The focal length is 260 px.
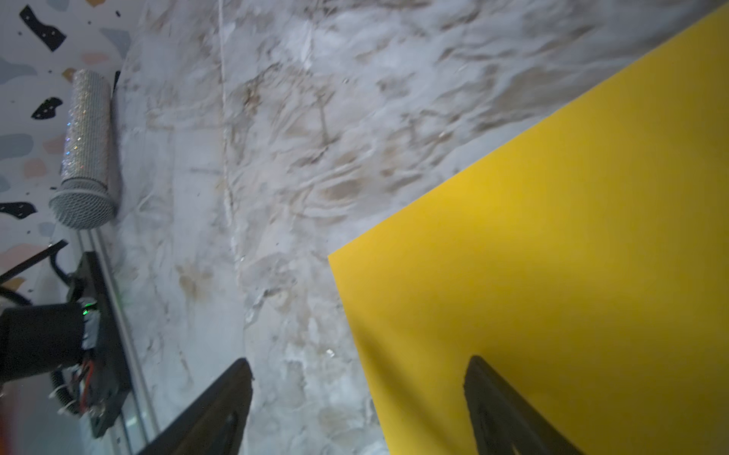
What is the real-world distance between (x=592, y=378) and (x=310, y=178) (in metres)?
0.14

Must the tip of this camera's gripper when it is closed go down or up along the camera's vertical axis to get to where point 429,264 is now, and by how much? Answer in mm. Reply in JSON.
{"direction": "up", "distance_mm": 35}

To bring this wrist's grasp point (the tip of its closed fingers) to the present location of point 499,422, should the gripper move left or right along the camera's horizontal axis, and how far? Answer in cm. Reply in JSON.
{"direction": "right", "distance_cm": 4.1}

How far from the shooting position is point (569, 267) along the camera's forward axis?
0.09 m

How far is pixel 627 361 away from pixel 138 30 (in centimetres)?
55.7

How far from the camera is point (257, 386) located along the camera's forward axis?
15.4 cm

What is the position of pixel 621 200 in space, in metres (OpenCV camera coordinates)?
(0.082, -0.007, 0.080)

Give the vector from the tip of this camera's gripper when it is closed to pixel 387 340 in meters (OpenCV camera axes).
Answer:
(0.013, -0.002, 0.020)

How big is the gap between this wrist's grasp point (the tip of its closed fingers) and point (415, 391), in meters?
0.03

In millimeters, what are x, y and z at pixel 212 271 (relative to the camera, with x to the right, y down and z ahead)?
(-111, 33, 192)

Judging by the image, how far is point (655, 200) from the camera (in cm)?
7.6

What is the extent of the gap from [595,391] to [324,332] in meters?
0.11

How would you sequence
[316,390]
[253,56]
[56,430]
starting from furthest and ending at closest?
1. [56,430]
2. [253,56]
3. [316,390]

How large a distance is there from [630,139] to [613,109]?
0.036 feet

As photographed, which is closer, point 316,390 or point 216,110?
point 316,390

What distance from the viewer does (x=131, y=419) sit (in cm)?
22.9

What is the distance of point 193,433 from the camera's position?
0.204ft

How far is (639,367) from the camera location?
0.07m

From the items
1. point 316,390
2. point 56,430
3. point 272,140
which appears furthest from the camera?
point 56,430

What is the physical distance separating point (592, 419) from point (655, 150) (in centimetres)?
7.9

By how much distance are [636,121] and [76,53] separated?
62.0 centimetres

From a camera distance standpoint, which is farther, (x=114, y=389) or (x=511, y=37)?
(x=114, y=389)

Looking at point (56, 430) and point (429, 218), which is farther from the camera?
point (56, 430)

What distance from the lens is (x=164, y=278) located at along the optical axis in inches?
9.02

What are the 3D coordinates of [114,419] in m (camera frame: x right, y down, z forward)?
(-0.232, 0.172, 0.241)

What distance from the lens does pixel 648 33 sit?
0.08 m

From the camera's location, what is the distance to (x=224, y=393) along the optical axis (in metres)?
0.08
